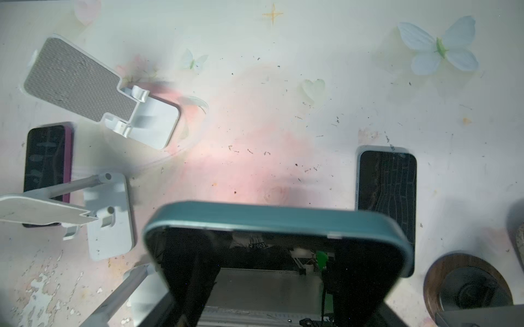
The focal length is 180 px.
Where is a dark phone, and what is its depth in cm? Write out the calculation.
Location: (386, 177)
Edge pixels: (356, 199), (415, 202)
Apparent size = sqrt((415 - 356)**2 + (202 - 199)**2) = 59 px
Actual size ~ 7.3 cm
Depth = focal length * actual size / apparent size = 180 * 7.3 / 59 = 22.3 cm
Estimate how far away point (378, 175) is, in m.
0.246
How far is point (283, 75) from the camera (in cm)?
28.6
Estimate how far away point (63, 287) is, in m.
0.273
